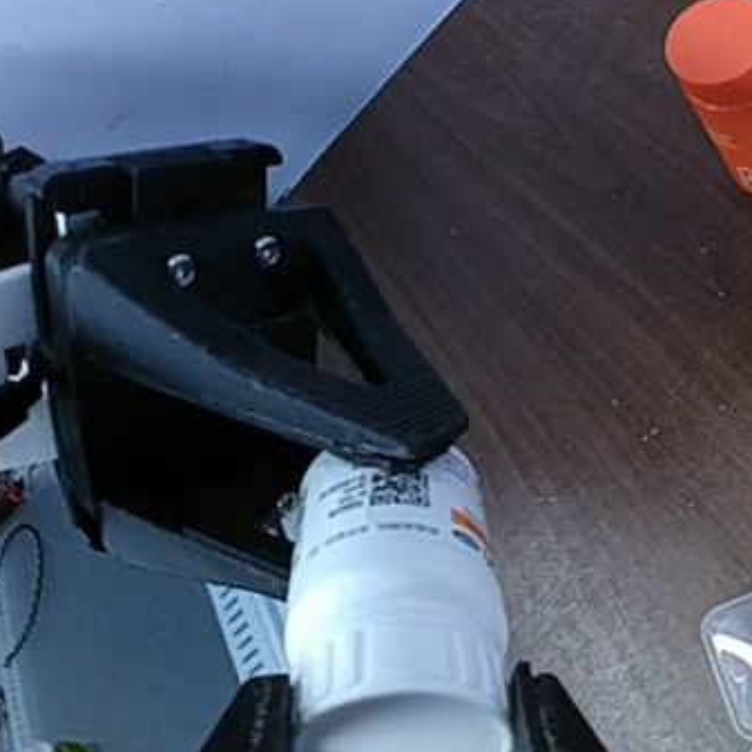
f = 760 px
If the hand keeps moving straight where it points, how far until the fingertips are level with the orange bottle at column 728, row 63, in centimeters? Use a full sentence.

Measured along the approach axis, the fingertips are short of the orange bottle at column 728, row 63 by 24.5 centimeters.

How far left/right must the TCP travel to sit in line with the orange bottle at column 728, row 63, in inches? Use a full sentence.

Seen from the wrist camera, the orange bottle at column 728, row 63 is offset from the fingertips by 5.6 inches right.

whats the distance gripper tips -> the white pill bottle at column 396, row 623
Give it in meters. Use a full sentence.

From the end effector fingertips to the white pill bottle at column 396, row 623 it is 0.015 meters.

